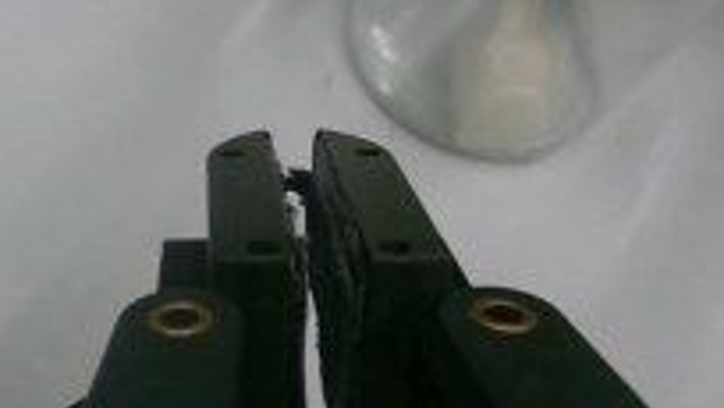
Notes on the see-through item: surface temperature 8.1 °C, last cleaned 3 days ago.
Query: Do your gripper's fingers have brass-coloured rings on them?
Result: Yes, there is a brass-coloured ring on each side.
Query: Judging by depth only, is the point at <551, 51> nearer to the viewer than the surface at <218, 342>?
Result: No.
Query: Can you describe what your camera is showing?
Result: My black two-fingered gripper is pointed over a pale, cloth-like surface, with a clear, rounded object partly in view at the top that has something off-white showing in or through it.
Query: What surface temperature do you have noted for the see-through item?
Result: 8.1 °C
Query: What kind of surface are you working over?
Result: It is a plain white or light grey surface that looks like cloth.
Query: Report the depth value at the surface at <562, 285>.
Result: 20.2 cm.
